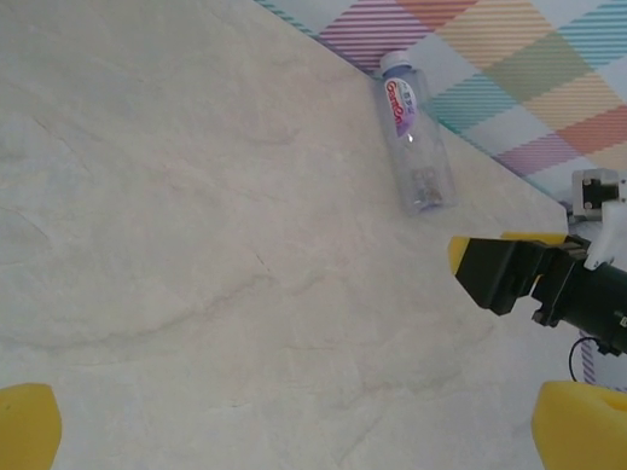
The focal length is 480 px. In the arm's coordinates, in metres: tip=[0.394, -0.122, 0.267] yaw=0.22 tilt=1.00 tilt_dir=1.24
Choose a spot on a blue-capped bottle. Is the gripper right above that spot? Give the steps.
Blue-capped bottle: at (412, 129)
Where the gripper would land: (27, 403)
Error right in the image ≈ 0.309 m
Error up in the image ≈ 0.268 m
Image right, in the arm's axes = (cos(yaw), sin(yaw)) = (cos(0.22), sin(0.22)) = (0.976, 0.218)
Image up, in the arm's axes = (-sin(yaw), cos(yaw)) = (-0.218, 0.976)
Move = error right * image right + error up * image up = 0.309 * (0.976, 0.218) + 0.268 * (-0.218, 0.976) = (0.243, 0.329) m
New position = tip + move = (0.394, -0.122) + (0.243, 0.329) = (0.637, 0.207) m
Length of the move = sqrt(0.243^2 + 0.329^2) = 0.409 m
Lined up (within 0.02 m)? 0.409 >= 0.02, so no
